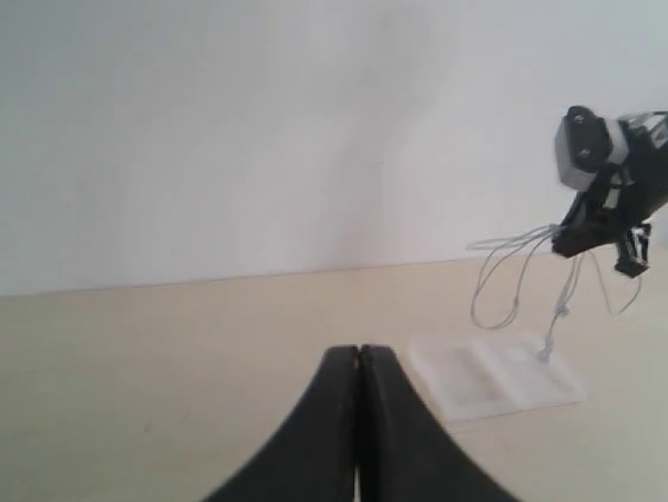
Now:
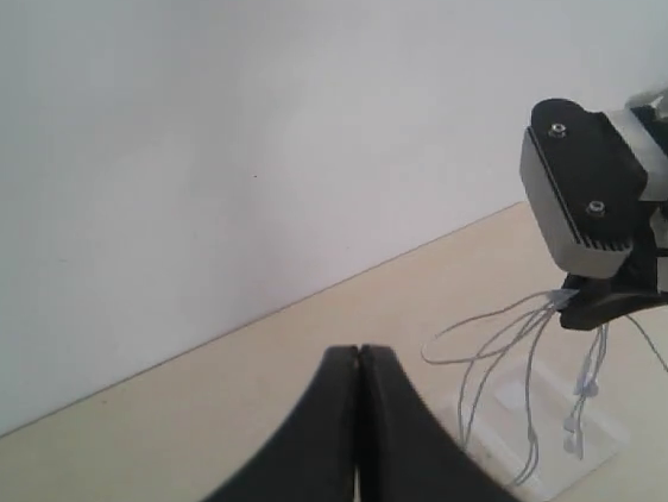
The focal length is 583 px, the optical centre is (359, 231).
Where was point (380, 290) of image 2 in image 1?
[434, 276]
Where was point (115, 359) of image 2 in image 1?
[252, 259]
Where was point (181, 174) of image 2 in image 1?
[334, 145]
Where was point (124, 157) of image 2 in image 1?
[309, 123]
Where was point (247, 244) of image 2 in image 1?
[356, 209]
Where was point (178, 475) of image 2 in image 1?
[283, 331]
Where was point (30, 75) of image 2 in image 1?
[283, 58]
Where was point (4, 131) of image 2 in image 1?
[258, 85]
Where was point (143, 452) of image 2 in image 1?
[261, 315]
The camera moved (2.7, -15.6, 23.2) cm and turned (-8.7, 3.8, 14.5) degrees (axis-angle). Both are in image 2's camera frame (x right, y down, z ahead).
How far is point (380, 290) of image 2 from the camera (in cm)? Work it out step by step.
In image 1: (434, 276)
Lens distortion: small
Corrected for the turn = (434, 276) rotated by (8.7, -3.8, -14.5) degrees = (393, 173)
Disparity in y = 173 - 290 = -117 px
Pixels from centre = 173 - 231 = -58 px
Depth = (focal length · move down - pixels from centre · move ahead) / disparity = (583 · (-15.6) - (-58) · 23.2) / (-117) = (-9094.8 - (-1345.6)) / (-117) = -7749.2 / (-117) = 66.2 cm
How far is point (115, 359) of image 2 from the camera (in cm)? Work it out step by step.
In image 1: (252, 259)
Lens distortion: small
Corrected for the turn = (252, 259) rotated by (8.7, -3.8, -14.5) degrees = (211, 202)
Disparity in y = 202 - 359 = -157 px
Pixels from centre = 202 - 231 = -29 px
Depth = (focal length · move down - pixels from centre · move ahead) / disparity = (583 · (-15.6) - (-29) · 23.2) / (-157) = (-9094.8 - (-672.8)) / (-157) = -8422 / (-157) = 53.6 cm
